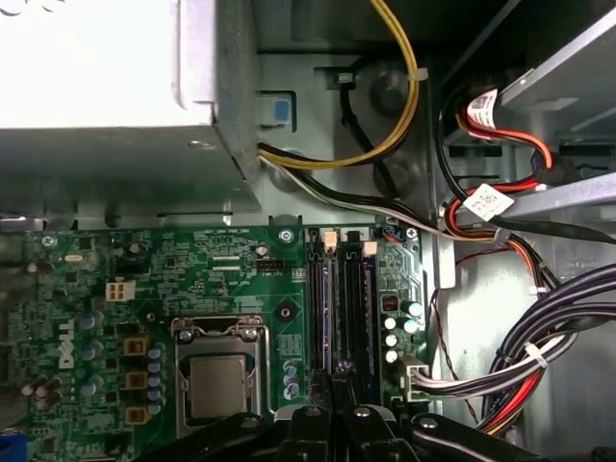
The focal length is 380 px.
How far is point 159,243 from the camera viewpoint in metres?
0.215

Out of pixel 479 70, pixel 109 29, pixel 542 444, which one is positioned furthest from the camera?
pixel 542 444

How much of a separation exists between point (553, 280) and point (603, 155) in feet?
0.365

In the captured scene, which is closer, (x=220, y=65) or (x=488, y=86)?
(x=220, y=65)

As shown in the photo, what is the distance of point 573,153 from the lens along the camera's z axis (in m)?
0.235

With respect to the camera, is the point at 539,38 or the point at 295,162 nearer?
the point at 539,38

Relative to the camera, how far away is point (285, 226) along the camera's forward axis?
22.0cm

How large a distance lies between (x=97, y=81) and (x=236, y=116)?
0.133 feet

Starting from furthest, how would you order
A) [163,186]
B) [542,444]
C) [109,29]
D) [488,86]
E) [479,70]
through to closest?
[542,444]
[479,70]
[488,86]
[163,186]
[109,29]

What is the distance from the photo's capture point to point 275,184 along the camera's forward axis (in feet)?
0.758

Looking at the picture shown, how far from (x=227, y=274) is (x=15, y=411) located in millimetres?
133

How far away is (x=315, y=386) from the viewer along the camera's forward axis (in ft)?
0.427

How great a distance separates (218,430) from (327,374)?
5.2 cm

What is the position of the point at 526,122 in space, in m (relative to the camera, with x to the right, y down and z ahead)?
(0.112, -0.058, 0.193)

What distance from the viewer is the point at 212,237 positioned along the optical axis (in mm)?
217

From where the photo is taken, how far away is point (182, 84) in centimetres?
7.8

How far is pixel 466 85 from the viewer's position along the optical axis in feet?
0.554

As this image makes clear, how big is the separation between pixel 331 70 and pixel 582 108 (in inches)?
5.36

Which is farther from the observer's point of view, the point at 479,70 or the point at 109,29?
the point at 479,70

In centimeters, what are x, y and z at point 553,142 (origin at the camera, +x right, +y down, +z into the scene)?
(15.0, -5.7, 22.9)

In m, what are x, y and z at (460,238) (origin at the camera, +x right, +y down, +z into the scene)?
(0.083, 0.001, 0.205)

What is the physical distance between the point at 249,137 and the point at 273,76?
0.330ft

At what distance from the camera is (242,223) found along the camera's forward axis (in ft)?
0.737
